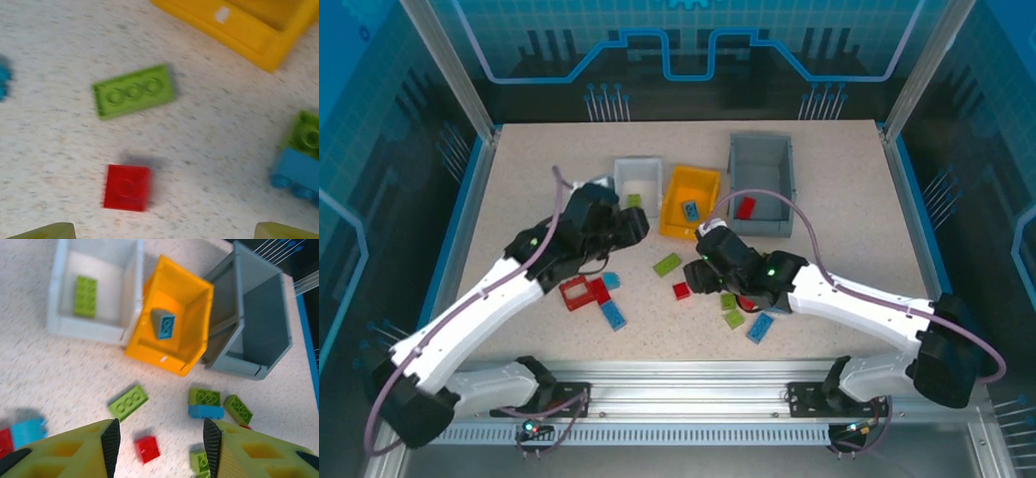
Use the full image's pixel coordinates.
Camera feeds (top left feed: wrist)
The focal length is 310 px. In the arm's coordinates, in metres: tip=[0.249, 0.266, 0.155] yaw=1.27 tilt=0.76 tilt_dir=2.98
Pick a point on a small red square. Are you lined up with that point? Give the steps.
Small red square: pixel (127, 188)
Going straight down, the gripper lands at: (188, 224)
Error right in the picture: about -0.042 m
Error up in the picture: about 0.026 m
Picture right, in the arm's axes = (cos(yaw), sin(yaw)) = (cos(1.27), sin(1.27)) = (0.296, 0.955)
Picture up, in the arm's axes = (-sin(yaw), cos(yaw)) = (-0.955, 0.296)
Move = error right * picture right + error up * picture up = -0.042 * (0.296, 0.955) + 0.026 * (-0.955, 0.296) = (-0.037, -0.032) m
New position = tip + move = (0.249, 0.266) + (-0.037, -0.032) = (0.212, 0.234) m
Length of the move = sqrt((-0.037)^2 + (-0.032)^2) = 0.049 m
Lined up (within 0.02 m)? 0.049 >= 0.02, so no
